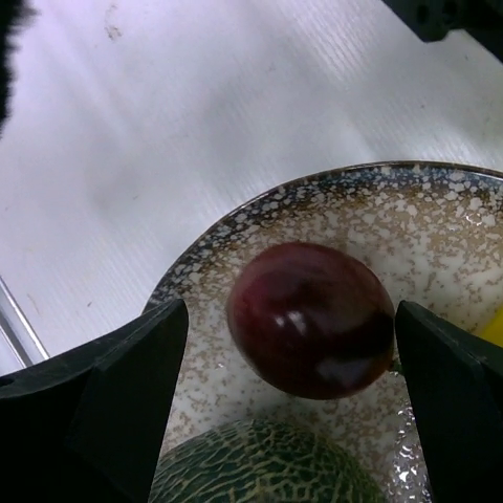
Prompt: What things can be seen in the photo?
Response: There is a dark red fruit, a speckled plate, a green object with a netted pattern, part of something yellow, black gripper fingers and a white surface.

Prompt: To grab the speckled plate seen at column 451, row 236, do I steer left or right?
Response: Right

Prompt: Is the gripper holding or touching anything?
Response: The gripper's right finger seems to be up against a shiny dark red, rounded fruit, which sits between the two open fingers.

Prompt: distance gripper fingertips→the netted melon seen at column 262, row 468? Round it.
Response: 5 centimeters

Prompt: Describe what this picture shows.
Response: A gripper's two black fingers are on either side of a shiny dark red fruit on a speckled plate, with a green netted object in front and a white surface behind.

